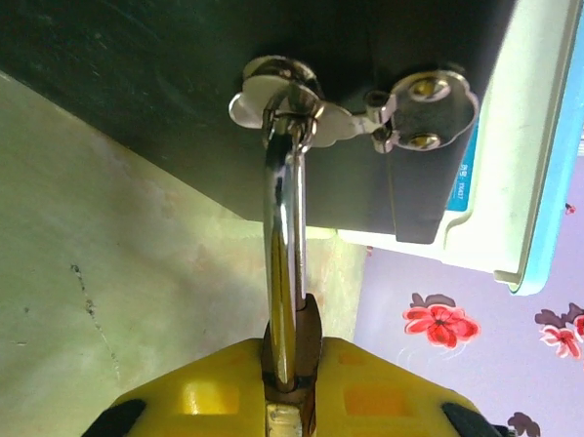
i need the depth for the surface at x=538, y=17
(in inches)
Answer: 10.5 in
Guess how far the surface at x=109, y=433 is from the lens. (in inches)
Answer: 2.2 in
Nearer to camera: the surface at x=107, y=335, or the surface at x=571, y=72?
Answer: the surface at x=107, y=335
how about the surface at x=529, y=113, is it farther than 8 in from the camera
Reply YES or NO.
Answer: YES
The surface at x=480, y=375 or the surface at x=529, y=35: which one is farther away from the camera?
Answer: the surface at x=480, y=375
